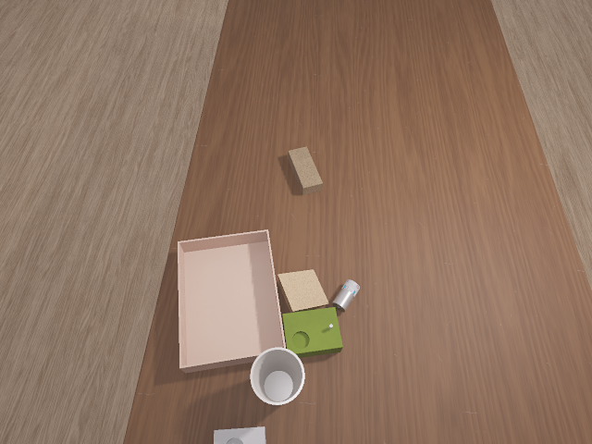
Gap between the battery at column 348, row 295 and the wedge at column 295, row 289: 9 mm
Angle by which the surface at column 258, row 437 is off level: 0 deg
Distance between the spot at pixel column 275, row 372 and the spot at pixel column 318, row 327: 96 mm
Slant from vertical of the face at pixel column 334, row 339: 90 deg
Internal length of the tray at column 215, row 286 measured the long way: 205 mm
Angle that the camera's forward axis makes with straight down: 30 deg
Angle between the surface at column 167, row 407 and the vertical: 90 deg
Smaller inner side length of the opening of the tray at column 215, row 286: 152 mm
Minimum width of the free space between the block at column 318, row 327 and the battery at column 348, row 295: 8 mm
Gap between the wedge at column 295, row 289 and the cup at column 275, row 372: 79 mm
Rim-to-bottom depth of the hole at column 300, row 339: 6 mm
